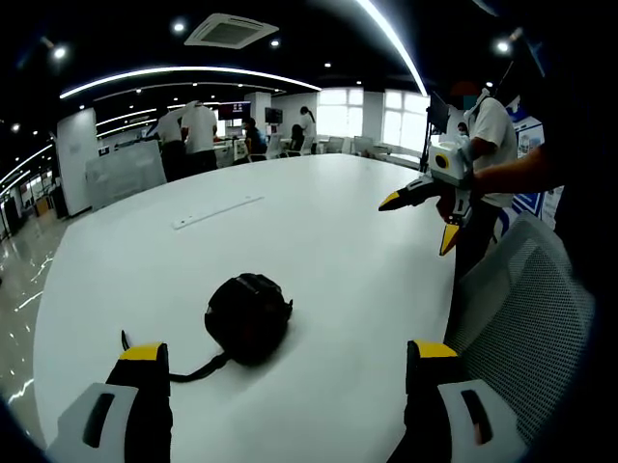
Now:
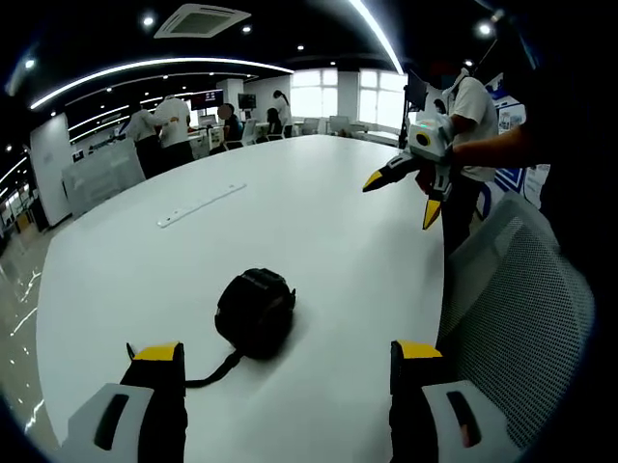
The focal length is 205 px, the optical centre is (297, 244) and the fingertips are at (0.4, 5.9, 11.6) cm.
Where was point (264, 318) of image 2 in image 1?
[255, 322]
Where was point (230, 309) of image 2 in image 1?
[221, 309]
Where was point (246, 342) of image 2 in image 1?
[235, 345]
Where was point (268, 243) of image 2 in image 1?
[278, 255]
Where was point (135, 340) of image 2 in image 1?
[131, 330]
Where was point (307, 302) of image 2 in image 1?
[305, 314]
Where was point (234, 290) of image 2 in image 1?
[226, 292]
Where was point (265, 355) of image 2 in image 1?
[254, 360]
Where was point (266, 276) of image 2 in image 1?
[261, 282]
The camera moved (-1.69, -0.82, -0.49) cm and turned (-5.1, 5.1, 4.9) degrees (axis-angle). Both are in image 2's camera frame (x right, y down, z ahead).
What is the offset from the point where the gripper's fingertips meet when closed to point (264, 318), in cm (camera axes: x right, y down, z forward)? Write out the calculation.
In image 1: (255, 322)
Lens distortion: small
Without the rotation = (255, 322) rotated by (5.1, -5.1, -4.9) degrees = (243, 307)
Parallax in x = 243 - 264 = -21 px
Pixels from centre = 243 - 297 = -54 px
Depth = (focal length × move right - pixels from centre × move ahead) / parallax = (205 × (-1.69) - (-54) × (-0.49)) / (-21) = (-346.45 - 26.46) / (-21) = -372.91 / (-21) = 17.8 cm
Right of the camera ≈ -3.0 cm
Down from the camera ≈ 6.8 cm
From the fingertips = (right, down, depth) - fingertips = (-3.0, 6.8, 17.8) - (0.4, 5.9, 11.6) = (-3.4, 0.9, 6.2) cm
Between the fingers? no
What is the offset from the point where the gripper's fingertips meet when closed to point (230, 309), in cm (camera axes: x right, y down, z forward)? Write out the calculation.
In image 1: (221, 309)
Lens distortion: small
Without the rotation = (221, 309) rotated by (5.1, -5.1, -4.9) degrees = (207, 298)
Parallax in x = 207 - 230 = -23 px
Pixels from centre = 207 - 297 = -90 px
Depth = (focal length × move right - pixels from centre × move ahead) / parallax = (205 × (-1.69) - (-90) × (-0.49)) / (-23) = (-346.45 - 44.1) / (-23) = -390.55 / (-23) = 17.0 cm
Right of the camera ≈ -6.0 cm
Down from the camera ≈ 5.8 cm
From the fingertips = (right, down, depth) - fingertips = (-6.0, 5.8, 17.0) - (0.4, 5.9, 11.6) = (-6.4, -0.1, 5.4) cm
Between the fingers? no
